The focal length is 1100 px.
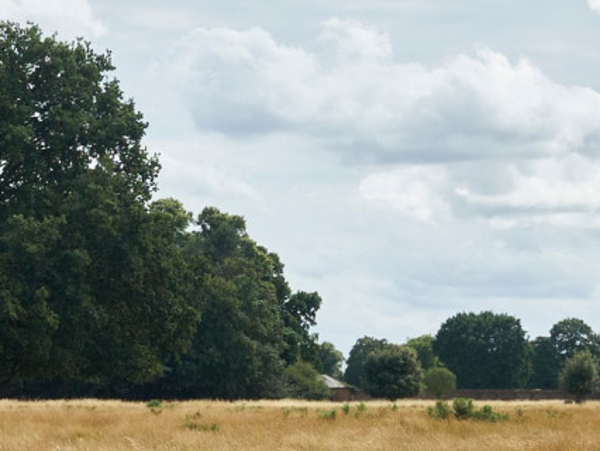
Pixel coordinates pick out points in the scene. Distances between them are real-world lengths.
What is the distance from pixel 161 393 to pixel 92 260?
142 feet

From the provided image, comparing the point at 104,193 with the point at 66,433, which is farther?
the point at 104,193

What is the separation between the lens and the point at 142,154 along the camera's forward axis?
1591 inches

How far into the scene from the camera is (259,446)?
63.4 ft

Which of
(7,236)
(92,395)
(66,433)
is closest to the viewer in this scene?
(66,433)

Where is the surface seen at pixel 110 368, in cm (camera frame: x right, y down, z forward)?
(-683, 514, 3956)

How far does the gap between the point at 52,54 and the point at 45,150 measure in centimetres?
346

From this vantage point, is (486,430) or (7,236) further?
(7,236)

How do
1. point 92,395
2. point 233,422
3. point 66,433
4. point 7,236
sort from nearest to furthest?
point 66,433 < point 233,422 < point 7,236 < point 92,395

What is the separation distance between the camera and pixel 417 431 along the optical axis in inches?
973

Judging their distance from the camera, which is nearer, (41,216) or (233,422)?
(233,422)

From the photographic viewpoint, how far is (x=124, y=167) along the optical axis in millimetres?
40047

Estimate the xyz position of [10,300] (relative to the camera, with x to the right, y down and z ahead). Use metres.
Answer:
(-8.88, 2.31, 33.44)

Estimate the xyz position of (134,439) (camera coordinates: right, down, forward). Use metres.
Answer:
(-3.16, 4.06, 21.03)

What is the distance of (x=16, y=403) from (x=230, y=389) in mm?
34364

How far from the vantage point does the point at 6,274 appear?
112 ft

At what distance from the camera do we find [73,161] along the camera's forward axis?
3857 cm

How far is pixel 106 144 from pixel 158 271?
5.01 m

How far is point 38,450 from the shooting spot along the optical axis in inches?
714

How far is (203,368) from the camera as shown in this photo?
249ft

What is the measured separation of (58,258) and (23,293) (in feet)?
5.30

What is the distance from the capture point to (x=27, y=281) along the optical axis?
35.2 meters

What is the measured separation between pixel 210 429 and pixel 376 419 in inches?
260
